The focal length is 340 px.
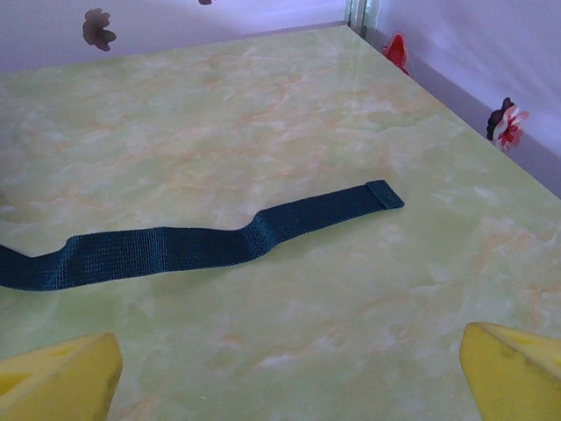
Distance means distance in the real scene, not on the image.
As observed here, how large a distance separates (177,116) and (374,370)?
246 mm

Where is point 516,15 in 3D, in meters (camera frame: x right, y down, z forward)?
(0.189, -0.158, 0.274)

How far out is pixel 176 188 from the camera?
0.762ft

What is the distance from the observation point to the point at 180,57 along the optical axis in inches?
14.57

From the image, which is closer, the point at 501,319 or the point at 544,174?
the point at 501,319

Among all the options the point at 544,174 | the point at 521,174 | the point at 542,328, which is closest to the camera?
the point at 542,328

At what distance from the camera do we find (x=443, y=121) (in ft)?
0.93

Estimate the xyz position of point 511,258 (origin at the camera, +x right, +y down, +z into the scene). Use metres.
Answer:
(0.130, 0.027, 0.192)

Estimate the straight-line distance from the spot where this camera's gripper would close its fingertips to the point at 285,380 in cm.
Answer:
6.8

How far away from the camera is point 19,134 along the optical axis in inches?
10.84

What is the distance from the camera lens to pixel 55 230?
0.21 metres

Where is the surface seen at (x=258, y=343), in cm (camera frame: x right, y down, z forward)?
(-1.2, 6.2, 16.1)

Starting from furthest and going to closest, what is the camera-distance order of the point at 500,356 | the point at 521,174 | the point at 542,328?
the point at 521,174, the point at 542,328, the point at 500,356

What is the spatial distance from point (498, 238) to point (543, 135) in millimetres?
141

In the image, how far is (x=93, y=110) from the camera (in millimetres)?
299

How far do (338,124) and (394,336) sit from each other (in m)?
0.18

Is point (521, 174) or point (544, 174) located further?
point (544, 174)

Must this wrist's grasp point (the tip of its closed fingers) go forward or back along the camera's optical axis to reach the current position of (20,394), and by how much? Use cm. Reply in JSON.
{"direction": "back", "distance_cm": 3.0}

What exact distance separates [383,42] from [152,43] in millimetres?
284

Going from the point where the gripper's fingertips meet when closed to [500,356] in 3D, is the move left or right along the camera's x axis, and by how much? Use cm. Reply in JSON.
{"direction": "right", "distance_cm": 4.8}

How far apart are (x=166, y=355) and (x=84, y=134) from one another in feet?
0.67

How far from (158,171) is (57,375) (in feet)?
0.62

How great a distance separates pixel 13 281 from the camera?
0.576ft

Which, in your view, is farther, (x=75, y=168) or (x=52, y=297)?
(x=75, y=168)

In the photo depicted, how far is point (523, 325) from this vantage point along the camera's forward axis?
165 millimetres

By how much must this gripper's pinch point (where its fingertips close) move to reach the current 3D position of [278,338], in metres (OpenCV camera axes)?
(-0.004, 0.024, 0.070)

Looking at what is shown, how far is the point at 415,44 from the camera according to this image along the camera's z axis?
38.8 centimetres
